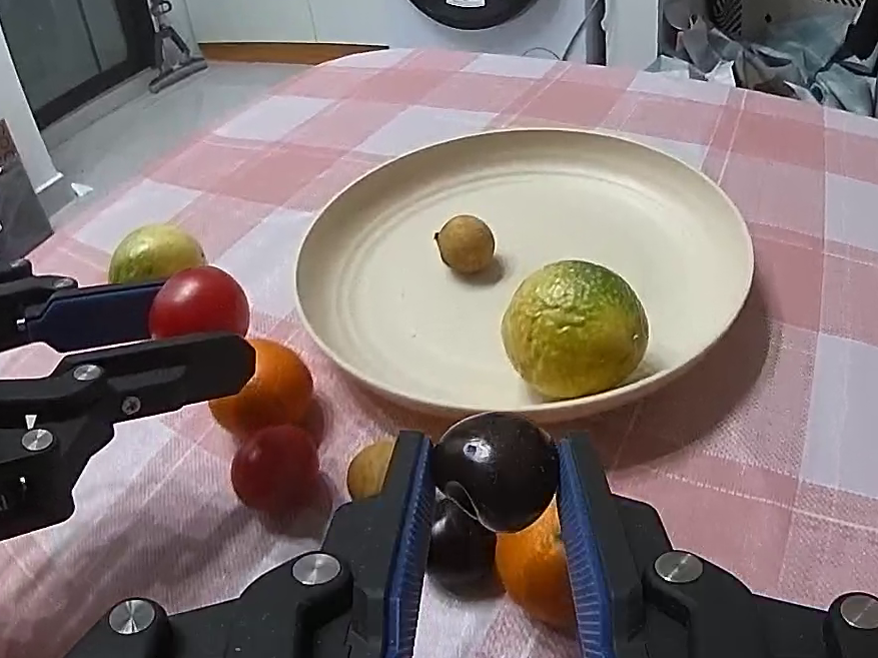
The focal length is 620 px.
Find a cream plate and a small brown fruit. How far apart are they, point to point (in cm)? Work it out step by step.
Cream plate: at (388, 312), depth ≈ 26.7 cm
Small brown fruit: at (466, 240), depth ≈ 27.2 cm
Gap in the image plane ≈ 4.6 cm
Depth gap = 27.2 - 26.7 = 0.5 cm
Distance = √(gap in the image plane² + depth gap²) = √(4.6² + 0.5²) = 4.6 cm
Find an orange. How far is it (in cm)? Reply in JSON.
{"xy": [276, 395], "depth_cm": 20.9}
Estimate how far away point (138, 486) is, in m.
0.206
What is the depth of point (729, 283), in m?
0.239
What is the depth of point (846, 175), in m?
0.340
